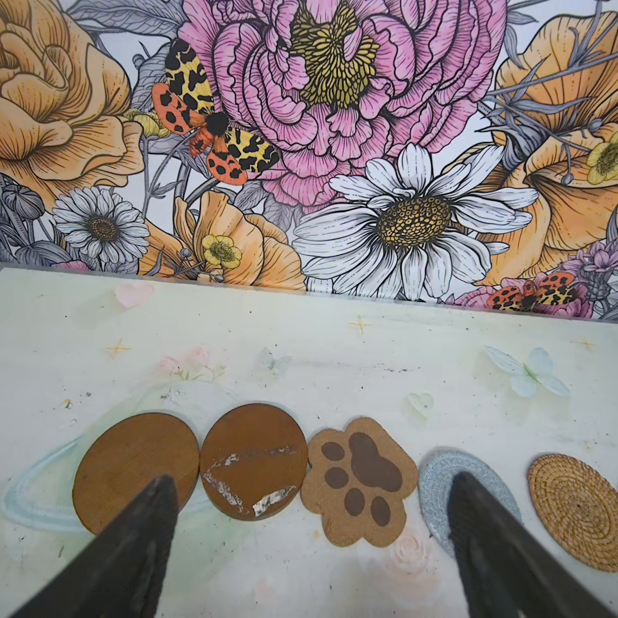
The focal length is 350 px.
(1) How far is the grey-blue round at pixel (445, 462) from where the picture was taken?
A. 0.83 metres B. 0.38 metres C. 0.18 metres
Solution: B
(2) What's the grasp width for the tan paw-print coaster at pixel (359, 481)?
A. 0.28 metres B. 0.11 metres C. 0.18 metres
Solution: B
(3) Estimate how far the tan paw-print coaster at pixel (359, 481) lies from the tan woven round at pixel (582, 511) in the physical scene.
A. 0.24 metres B. 0.60 metres C. 0.38 metres D. 0.15 metres
Solution: A
